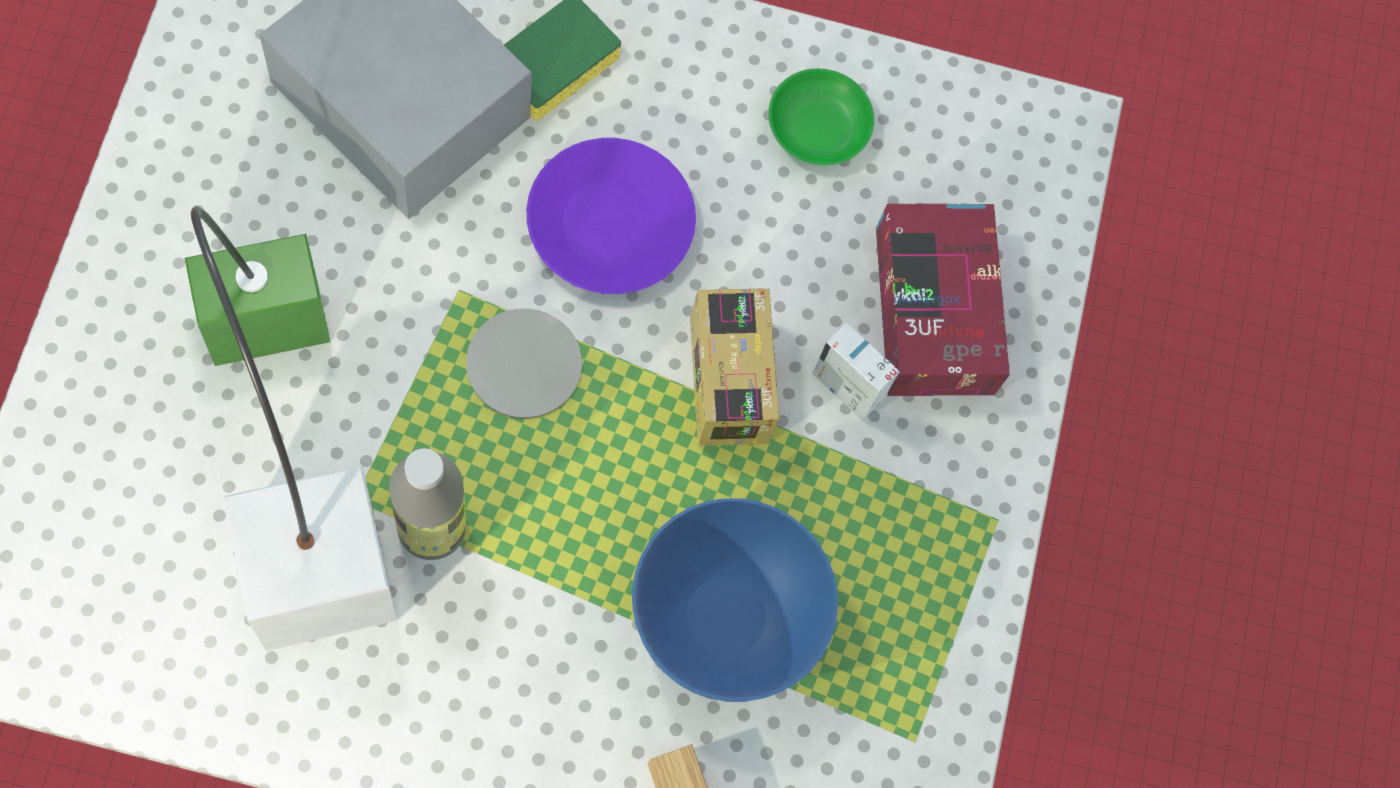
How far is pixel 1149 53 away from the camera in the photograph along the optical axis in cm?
287.4

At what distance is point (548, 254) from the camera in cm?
179.5

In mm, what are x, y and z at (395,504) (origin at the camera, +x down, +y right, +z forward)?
(90, -247, 1590)

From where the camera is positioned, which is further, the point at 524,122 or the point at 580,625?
the point at 524,122

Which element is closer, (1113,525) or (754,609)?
(754,609)

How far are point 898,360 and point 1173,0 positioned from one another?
138.1cm

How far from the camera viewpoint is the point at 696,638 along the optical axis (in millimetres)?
1712

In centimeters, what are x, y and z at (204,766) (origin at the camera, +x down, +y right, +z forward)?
(31.2, -41.5, 164.2)

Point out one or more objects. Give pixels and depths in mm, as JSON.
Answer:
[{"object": "sponge", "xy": [563, 53], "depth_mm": 1846}]

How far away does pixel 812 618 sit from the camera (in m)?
1.70

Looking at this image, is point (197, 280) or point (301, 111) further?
point (301, 111)

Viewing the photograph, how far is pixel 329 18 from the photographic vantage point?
69.53 inches

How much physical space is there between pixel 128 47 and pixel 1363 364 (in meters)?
1.78

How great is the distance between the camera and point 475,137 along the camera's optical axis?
1785 millimetres

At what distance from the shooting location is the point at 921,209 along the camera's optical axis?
5.909 feet

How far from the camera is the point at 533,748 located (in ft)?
5.49

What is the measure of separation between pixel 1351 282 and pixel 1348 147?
8.37 inches

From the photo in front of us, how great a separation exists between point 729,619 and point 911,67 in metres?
0.58
